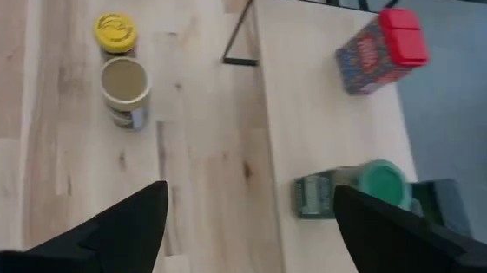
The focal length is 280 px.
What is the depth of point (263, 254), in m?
0.424
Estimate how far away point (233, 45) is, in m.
0.498
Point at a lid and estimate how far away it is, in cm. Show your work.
Location: (115, 32)
Edge pixels: (95, 32), (136, 32)
Size in pixels = 136 - 95 = 41 px
Physical size ~ 4.7 cm
Distance = focal length * physical size / size in pixels = 280 * 4.7 / 41 = 32.1 cm
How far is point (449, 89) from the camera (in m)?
1.742
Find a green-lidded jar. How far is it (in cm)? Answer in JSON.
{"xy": [376, 177], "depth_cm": 20.4}
